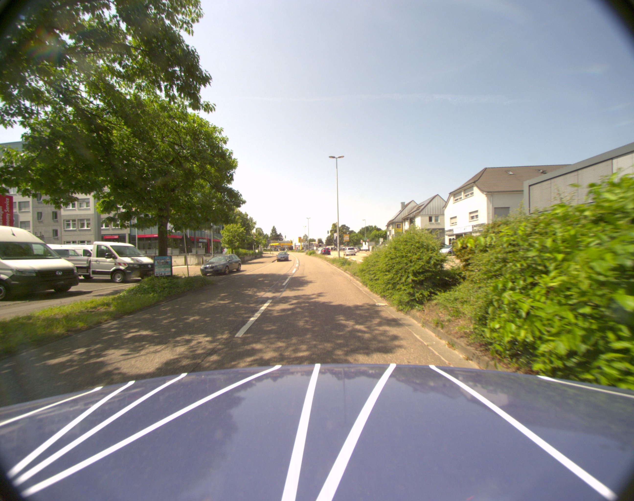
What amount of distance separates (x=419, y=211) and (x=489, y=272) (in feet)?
165

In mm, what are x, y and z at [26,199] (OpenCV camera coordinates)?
(-8400, -1545, 6416)

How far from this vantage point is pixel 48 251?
31.0 ft

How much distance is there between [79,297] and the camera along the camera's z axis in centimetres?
914

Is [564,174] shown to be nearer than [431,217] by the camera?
Yes

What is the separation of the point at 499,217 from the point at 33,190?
37141 mm

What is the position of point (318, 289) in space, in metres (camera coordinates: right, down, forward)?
(0.02, 1.56, 9.60)

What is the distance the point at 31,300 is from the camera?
8523 mm

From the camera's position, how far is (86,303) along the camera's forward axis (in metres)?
7.99

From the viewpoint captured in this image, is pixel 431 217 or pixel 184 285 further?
pixel 431 217

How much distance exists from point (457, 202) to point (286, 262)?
2742 centimetres

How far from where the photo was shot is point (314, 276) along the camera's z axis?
13.8 m

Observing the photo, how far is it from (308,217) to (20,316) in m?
58.6

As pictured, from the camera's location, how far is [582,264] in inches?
70.7

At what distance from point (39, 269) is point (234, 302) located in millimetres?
7581

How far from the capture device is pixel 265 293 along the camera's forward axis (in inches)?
354

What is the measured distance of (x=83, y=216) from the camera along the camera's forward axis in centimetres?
3684

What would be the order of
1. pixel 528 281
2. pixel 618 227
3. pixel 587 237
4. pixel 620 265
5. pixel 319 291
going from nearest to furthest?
pixel 620 265 → pixel 618 227 → pixel 587 237 → pixel 528 281 → pixel 319 291

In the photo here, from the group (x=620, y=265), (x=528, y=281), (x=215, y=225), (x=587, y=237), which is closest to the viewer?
(x=620, y=265)

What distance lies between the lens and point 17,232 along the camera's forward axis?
9198 millimetres

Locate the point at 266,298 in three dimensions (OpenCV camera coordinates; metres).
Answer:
(-1.91, 1.66, 8.14)

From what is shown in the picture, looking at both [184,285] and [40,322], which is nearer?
[40,322]

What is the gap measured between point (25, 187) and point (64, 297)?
535 centimetres
